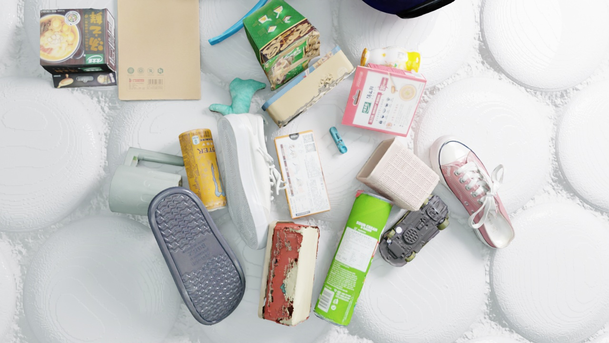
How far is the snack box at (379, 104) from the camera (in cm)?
79.0
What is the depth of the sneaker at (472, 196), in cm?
80.3
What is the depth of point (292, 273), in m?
0.714
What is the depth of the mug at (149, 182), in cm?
76.1
